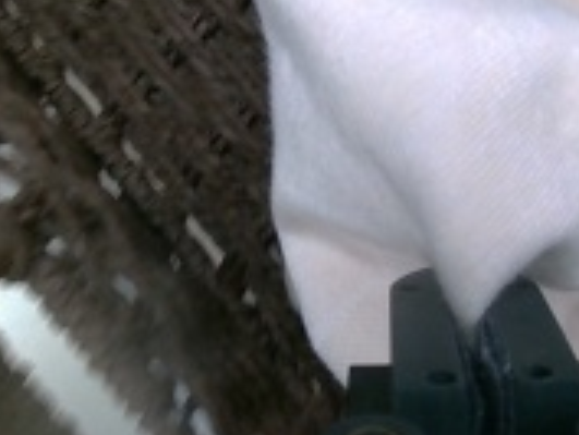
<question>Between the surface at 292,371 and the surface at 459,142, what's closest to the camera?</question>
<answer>The surface at 459,142, I think.</answer>
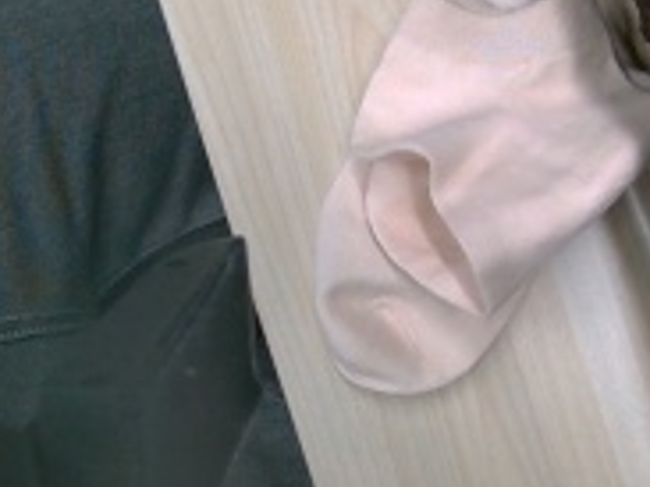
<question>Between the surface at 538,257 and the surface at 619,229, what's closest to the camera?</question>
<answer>The surface at 538,257, I think.</answer>
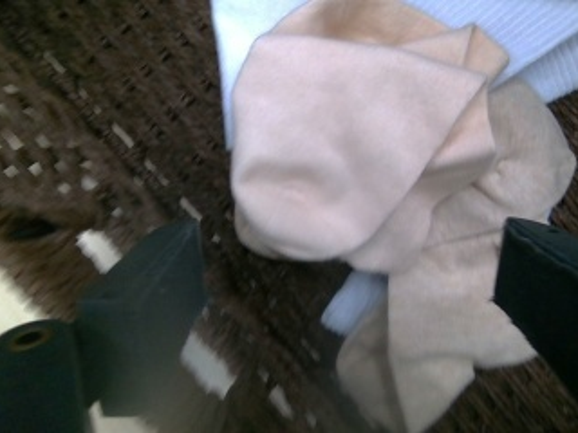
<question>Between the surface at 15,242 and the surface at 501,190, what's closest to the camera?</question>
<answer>The surface at 15,242, I think.</answer>
